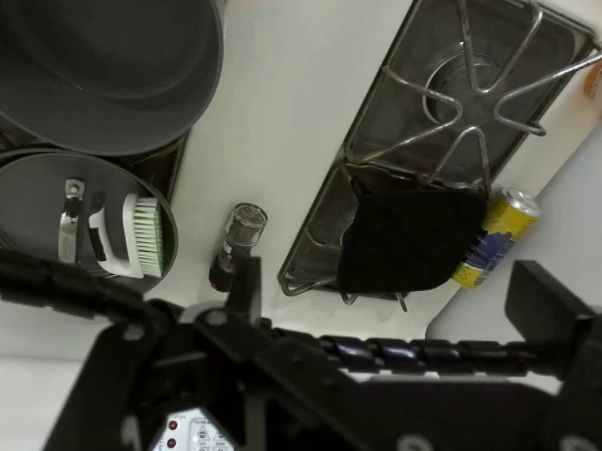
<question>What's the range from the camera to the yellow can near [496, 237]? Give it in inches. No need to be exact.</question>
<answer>24 in.</answer>
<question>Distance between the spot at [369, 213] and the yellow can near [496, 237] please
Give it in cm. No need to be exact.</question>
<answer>18 cm.</answer>
